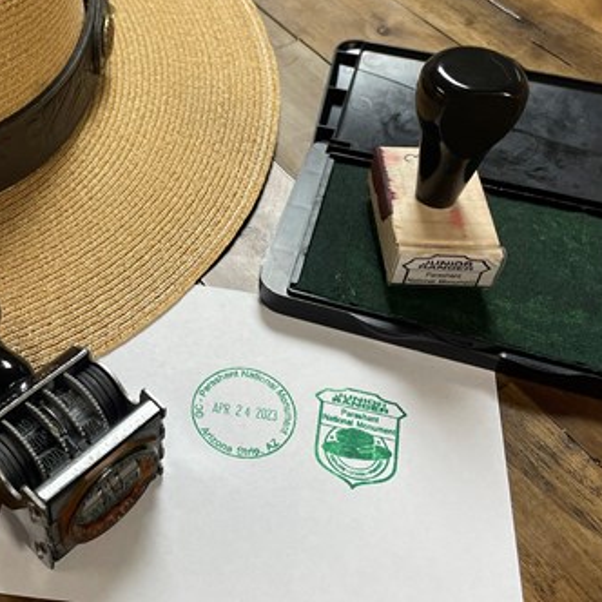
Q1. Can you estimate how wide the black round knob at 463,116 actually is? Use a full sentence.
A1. The black round knob at 463,116 is roughly 3.3 centimetres across.

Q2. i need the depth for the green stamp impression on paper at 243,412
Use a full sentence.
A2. In camera coordinates, the green stamp impression on paper at 243,412 has a depth of 46.0 centimetres.

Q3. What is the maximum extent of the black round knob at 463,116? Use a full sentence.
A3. The actual length of the black round knob at 463,116 is close to 5.6 centimetres.

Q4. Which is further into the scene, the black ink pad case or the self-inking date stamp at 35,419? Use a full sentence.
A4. From the camera's viewpoint, the farther of the black ink pad case and the self-inking date stamp at 35,419 is the black ink pad case.

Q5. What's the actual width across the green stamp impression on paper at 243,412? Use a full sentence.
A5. Measured across, the green stamp impression on paper at 243,412 comes to 3.8 centimetres.

